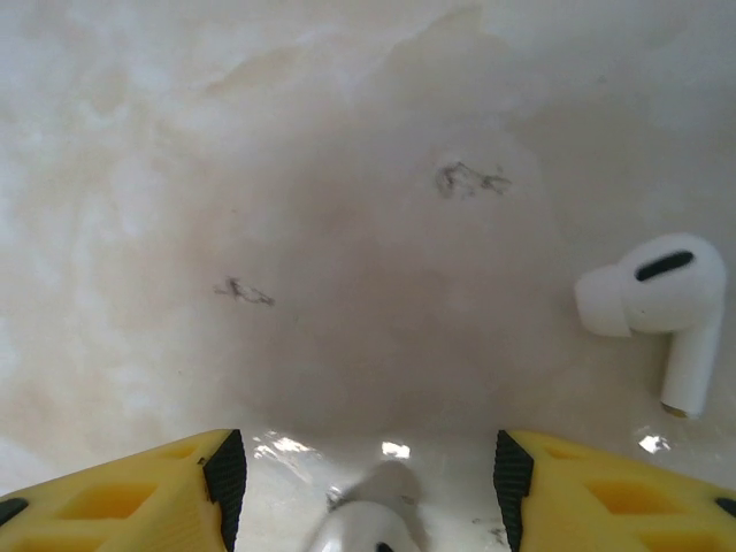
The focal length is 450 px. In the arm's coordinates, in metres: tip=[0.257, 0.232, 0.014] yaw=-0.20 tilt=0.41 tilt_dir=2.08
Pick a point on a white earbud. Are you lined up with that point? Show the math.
White earbud: pixel (665, 288)
Spot straight below the gripper: (378, 438)
Offset right in the image ≈ 0.050 m
Offset up in the image ≈ 0.038 m
Image right, in the arm's axes = (cos(yaw), sin(yaw)) = (cos(-0.20), sin(-0.20)) = (0.980, -0.199)
Image up, in the arm's axes = (-sin(yaw), cos(yaw)) = (0.199, 0.980)
Move = offset right × image right + offset up × image up = 0.050 × (0.980, -0.199) + 0.038 × (0.199, 0.980) = (0.057, 0.027) m
New position = tip + move = (0.257, 0.232) + (0.057, 0.027) = (0.314, 0.259) m
Distance to move = √(0.057² + 0.027²) = 0.063 m
Lined up (within 0.02 m)? 0.063 ≥ 0.02, so no
